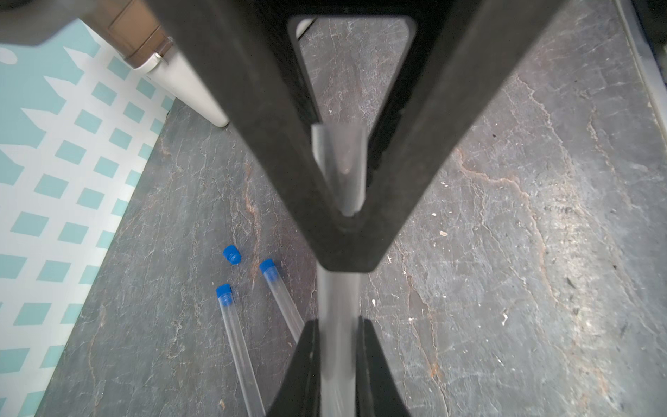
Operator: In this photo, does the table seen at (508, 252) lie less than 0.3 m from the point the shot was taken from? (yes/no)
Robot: yes
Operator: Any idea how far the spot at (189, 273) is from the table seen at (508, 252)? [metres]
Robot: 0.373 m
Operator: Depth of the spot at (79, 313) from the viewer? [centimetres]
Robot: 42.6 cm
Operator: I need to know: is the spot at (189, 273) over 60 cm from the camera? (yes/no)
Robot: no
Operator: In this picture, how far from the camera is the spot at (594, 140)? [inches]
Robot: 7.7 in
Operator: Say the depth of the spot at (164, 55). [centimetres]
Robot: 29.5 cm
